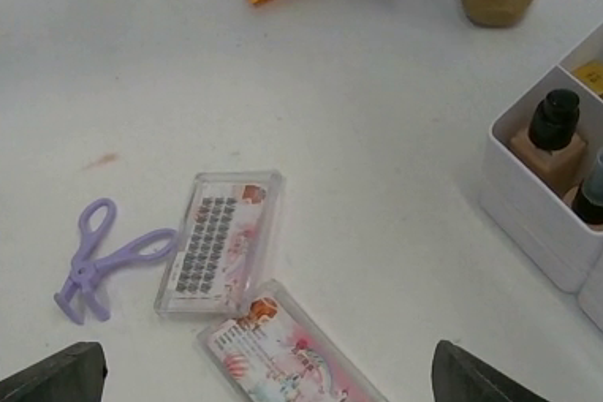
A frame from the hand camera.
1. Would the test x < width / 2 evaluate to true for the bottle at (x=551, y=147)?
no
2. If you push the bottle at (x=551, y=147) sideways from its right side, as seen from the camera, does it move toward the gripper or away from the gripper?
toward the gripper
